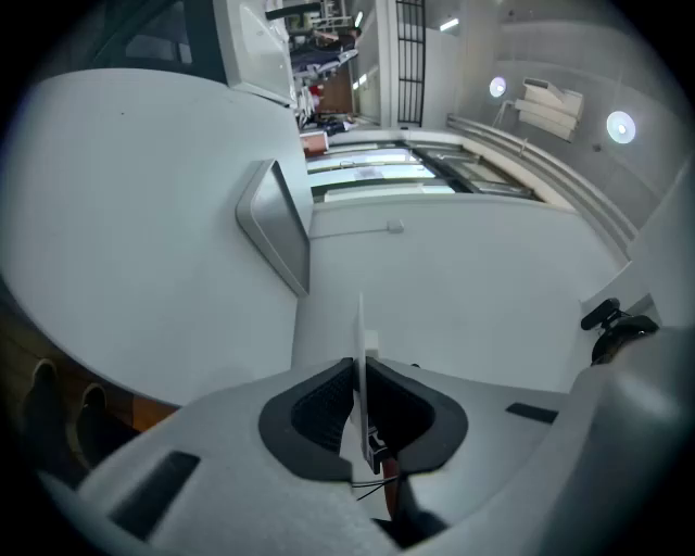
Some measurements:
What depth does the camera see the spot at pixel (436,138) at? Give it in mm. Just the number.

2999

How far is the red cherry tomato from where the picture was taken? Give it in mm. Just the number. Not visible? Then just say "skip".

skip

Depth of the tray from the viewer? Give it in mm. Just the number. Not visible? Then just say "skip".

415

Report the depth value at the spot at pixel (400,201). Give it in mm. Just the number.

1103

